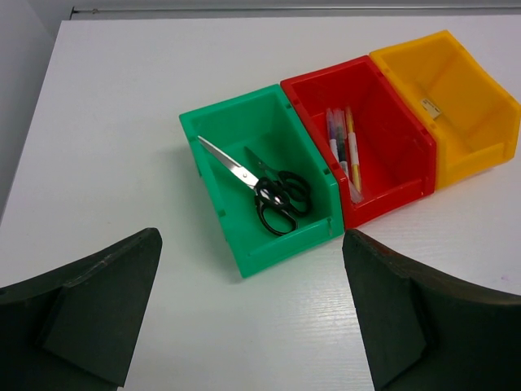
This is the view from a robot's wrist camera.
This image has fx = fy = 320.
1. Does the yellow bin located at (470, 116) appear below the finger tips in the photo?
No.
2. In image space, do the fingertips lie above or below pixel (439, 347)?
In the photo, the fingertips are above pixel (439, 347).
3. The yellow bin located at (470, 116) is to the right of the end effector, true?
Yes.
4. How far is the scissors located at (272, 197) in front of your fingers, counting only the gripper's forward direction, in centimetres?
Still 14.0 centimetres.
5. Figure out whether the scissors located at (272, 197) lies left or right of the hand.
Right, that's it.
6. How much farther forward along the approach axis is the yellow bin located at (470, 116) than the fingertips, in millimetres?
246 millimetres more.
